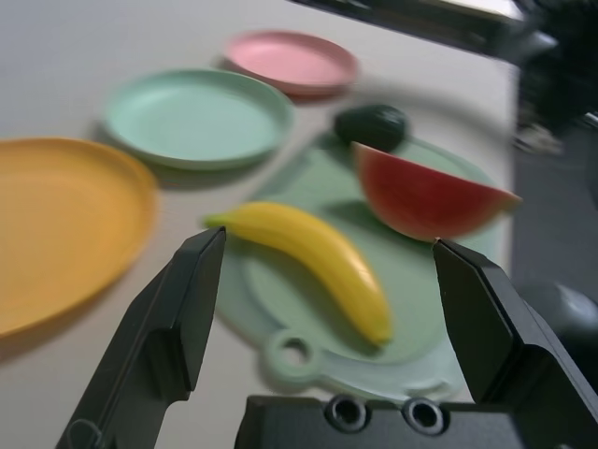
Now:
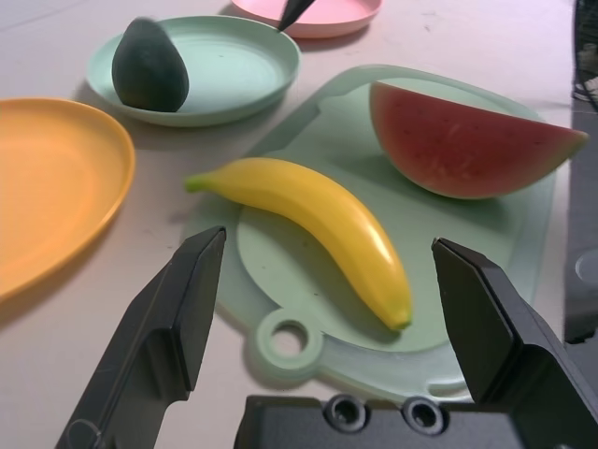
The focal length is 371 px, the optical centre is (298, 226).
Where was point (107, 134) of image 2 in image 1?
[128, 175]
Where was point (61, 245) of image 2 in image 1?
[91, 272]
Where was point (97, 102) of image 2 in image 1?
[111, 144]
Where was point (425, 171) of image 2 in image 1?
[399, 218]
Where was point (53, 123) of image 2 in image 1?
[75, 162]
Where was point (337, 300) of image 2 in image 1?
[332, 322]
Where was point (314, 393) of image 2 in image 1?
[314, 394]
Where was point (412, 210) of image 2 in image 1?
[389, 249]
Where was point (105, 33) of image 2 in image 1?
[112, 78]
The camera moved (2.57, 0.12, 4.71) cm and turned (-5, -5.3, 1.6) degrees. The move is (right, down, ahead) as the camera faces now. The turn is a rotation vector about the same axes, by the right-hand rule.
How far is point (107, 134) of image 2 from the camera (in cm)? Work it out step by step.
Match in image 1: (128, 175)
Lens distortion: small
Corrected for the turn = (128, 175) rotated by (5, 5.3, -1.6) degrees = (164, 148)
Shift in x = 164 − 107 = 57 px
Pixels from centre = 164 − 298 = -134 px
Depth = (focal length × move right − pixels from centre × move ahead) / shift = (371 × 2.57 − (-134) × 4.71) / 57 = (953.47 − (-631.14)) / 57 = 1584.61 / 57 = 27.8 cm
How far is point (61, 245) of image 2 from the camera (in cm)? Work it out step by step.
Match in image 1: (91, 272)
Lens distortion: small
Corrected for the turn = (91, 272) rotated by (5, 5.3, -1.6) degrees = (136, 243)
Shift in x = 136 − 61 = 75 px
Pixels from centre = 136 − 298 = -162 px
Depth = (focal length × move right − pixels from centre × move ahead) / shift = (371 × 2.57 − (-162) × 4.71) / 75 = (953.47 − (-763.02)) / 75 = 1716.49 / 75 = 22.9 cm
